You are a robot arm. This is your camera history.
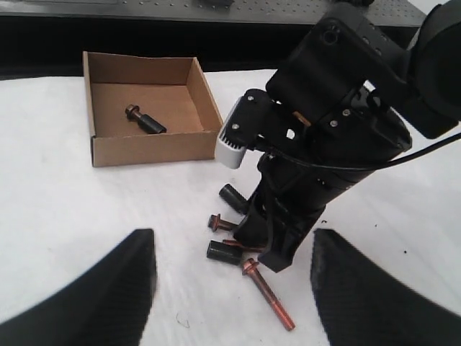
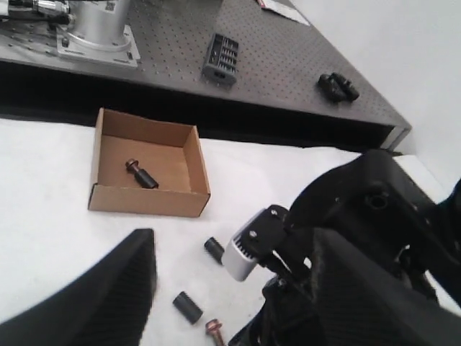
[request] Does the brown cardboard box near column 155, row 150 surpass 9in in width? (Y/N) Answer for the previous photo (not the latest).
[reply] N
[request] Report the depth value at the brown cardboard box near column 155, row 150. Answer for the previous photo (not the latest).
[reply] 16.2in
